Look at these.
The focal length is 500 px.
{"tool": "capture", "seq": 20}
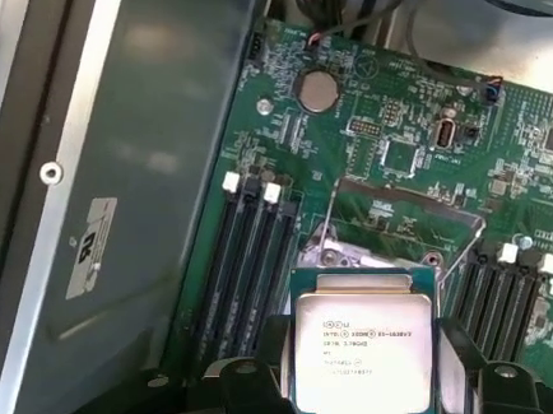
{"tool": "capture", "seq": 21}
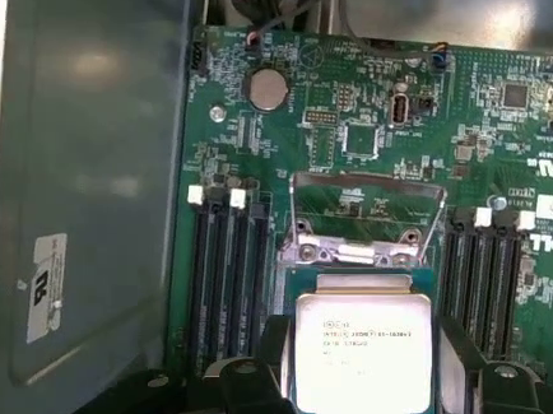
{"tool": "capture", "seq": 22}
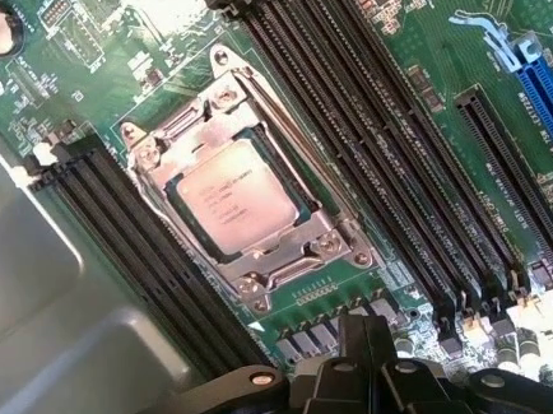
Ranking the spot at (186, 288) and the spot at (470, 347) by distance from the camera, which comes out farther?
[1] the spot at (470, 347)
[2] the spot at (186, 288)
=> 2
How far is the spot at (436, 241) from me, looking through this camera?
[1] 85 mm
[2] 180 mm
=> 2
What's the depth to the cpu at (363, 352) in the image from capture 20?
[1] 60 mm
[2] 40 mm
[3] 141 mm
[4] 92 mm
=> 3
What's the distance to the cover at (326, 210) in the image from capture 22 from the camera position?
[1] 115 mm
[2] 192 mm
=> 2
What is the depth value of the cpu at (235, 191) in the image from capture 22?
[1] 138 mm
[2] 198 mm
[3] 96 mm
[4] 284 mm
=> 2
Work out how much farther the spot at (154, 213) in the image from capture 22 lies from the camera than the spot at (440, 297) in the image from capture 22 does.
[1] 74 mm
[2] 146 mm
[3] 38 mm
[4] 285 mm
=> 3
